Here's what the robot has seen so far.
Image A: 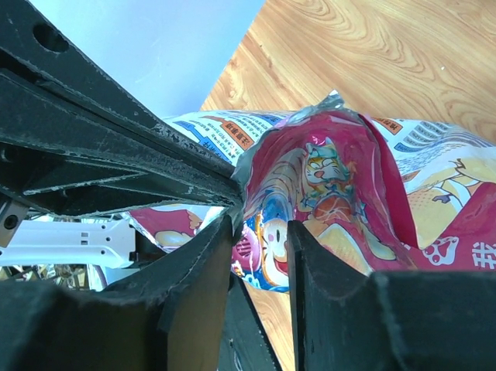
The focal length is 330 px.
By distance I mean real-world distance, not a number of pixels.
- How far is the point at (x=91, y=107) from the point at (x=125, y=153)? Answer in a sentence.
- In the real scene, the point at (x=91, y=107) and the point at (x=125, y=153) are separated by 1.7 centimetres, point to point.
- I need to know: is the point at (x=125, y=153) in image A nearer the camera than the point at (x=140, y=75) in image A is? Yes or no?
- yes
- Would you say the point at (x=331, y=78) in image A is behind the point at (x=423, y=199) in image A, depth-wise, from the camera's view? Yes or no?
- yes
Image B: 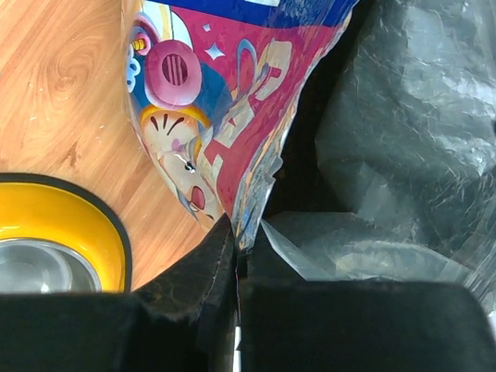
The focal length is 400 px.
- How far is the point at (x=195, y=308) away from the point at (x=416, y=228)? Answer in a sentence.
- Between the point at (x=195, y=308) and the point at (x=416, y=228), the distance is 17.0 centimetres.
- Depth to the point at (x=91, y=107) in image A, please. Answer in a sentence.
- Seen from the camera, the point at (x=91, y=107) in image A lies at a depth of 10.5 centimetres.
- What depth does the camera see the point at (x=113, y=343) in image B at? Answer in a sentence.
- The camera sees the point at (x=113, y=343) in image B at a depth of 3.3 centimetres.
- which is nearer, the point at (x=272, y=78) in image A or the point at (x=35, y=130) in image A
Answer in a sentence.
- Of the point at (x=272, y=78) in image A and the point at (x=35, y=130) in image A, the one in front from the camera's view is the point at (x=35, y=130) in image A.
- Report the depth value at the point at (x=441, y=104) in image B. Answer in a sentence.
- Along the camera's viewing axis, the point at (x=441, y=104) in image B is 18.0 centimetres out.
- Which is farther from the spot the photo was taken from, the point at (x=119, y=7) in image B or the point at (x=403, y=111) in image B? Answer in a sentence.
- Between the point at (x=119, y=7) in image B and the point at (x=403, y=111) in image B, the greater distance from the camera belongs to the point at (x=119, y=7) in image B.
